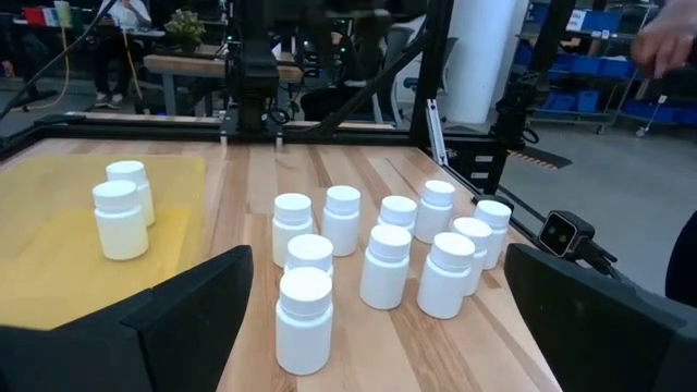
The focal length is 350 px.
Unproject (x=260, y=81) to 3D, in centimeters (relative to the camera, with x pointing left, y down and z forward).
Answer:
(16.6, -21.7, 64.5)

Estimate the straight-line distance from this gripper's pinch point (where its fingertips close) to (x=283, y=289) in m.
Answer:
0.140

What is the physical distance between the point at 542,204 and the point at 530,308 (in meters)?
2.684

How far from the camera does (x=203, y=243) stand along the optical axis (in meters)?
0.391

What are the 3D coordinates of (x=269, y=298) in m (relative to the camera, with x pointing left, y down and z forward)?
(0.075, 0.091, 0.322)

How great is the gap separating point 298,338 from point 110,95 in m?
4.132

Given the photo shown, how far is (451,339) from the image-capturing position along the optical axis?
0.986 feet

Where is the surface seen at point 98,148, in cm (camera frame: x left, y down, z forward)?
(45.1, -9.1, 62.3)

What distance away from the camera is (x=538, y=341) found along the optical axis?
91 mm

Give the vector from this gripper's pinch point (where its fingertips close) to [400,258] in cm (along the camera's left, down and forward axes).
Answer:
(-3.2, 3.2, 19.2)

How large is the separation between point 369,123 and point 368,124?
14mm

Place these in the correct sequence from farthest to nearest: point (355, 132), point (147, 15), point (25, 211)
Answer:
1. point (147, 15)
2. point (355, 132)
3. point (25, 211)

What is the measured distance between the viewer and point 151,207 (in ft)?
1.324

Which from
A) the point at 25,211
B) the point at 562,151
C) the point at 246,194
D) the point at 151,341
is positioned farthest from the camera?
the point at 562,151

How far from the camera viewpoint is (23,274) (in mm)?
314

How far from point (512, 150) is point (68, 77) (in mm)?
4580

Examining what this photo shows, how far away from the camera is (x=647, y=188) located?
9.550 ft

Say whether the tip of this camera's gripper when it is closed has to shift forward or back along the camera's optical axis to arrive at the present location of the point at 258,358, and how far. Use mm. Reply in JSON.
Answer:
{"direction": "forward", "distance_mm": 154}

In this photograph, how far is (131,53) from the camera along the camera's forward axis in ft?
10.829

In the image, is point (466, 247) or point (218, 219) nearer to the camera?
point (466, 247)

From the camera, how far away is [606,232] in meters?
2.152

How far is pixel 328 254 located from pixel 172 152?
490mm

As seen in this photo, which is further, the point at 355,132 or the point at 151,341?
the point at 355,132

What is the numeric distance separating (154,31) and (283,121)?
3.170 meters

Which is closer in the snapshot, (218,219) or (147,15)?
(218,219)

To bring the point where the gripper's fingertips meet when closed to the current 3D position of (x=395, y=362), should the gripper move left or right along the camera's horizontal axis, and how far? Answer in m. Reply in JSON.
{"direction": "right", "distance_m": 0.025}

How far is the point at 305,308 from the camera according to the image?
0.746 feet
